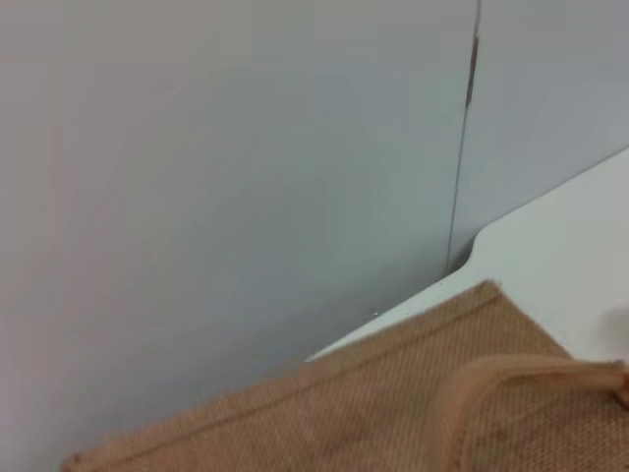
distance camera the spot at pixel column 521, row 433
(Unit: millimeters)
300
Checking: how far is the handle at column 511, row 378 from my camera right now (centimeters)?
31.8
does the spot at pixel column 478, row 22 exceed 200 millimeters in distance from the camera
Yes.
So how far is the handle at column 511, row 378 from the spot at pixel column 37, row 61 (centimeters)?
26.8
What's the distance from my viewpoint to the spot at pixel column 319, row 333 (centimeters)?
41.7
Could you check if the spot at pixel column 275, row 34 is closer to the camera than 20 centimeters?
No.
